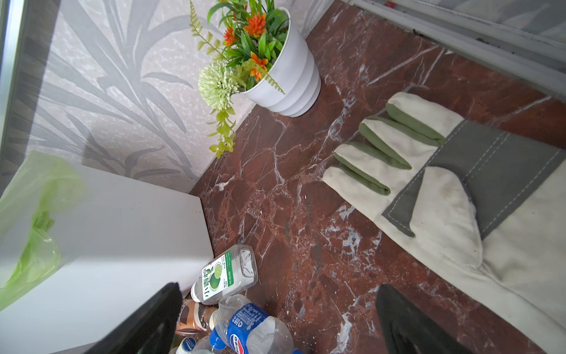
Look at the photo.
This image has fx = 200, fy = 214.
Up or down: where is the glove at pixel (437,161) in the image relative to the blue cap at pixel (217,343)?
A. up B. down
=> A
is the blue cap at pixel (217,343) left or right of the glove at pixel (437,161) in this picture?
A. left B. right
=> A
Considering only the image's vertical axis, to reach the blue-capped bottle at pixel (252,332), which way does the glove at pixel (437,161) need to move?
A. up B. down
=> B
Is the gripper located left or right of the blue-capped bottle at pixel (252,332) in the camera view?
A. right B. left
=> A
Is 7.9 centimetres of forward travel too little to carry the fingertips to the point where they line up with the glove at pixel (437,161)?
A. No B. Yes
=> B
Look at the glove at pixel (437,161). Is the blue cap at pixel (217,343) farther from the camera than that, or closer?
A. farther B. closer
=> A
